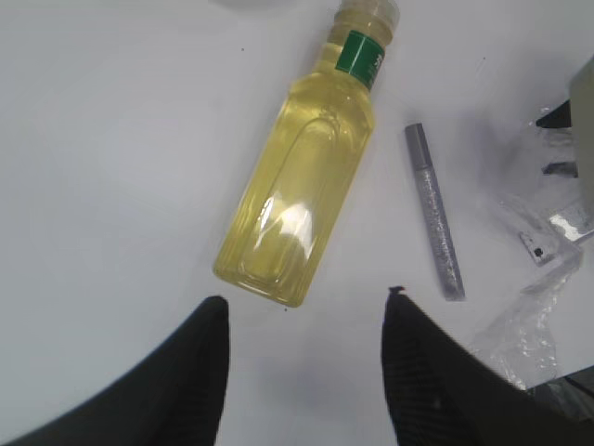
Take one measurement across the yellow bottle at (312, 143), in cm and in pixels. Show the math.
True size ≈ 5.7 cm
Opposite edges: (274, 127), (359, 162)
Size in pixels = √((359 − 274)² + (162 − 127)²) = 92 px
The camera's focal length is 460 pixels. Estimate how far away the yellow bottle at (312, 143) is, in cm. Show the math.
Depth = focal length × true size / size in pixels = 460 × 5.7 / 92 = 28.5 cm
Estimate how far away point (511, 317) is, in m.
0.337
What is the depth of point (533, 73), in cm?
34.8
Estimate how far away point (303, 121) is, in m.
0.275
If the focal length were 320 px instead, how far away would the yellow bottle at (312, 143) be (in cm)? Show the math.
Depth = focal length × true size / size in pixels = 320 × 5.7 / 92 = 19.8 cm
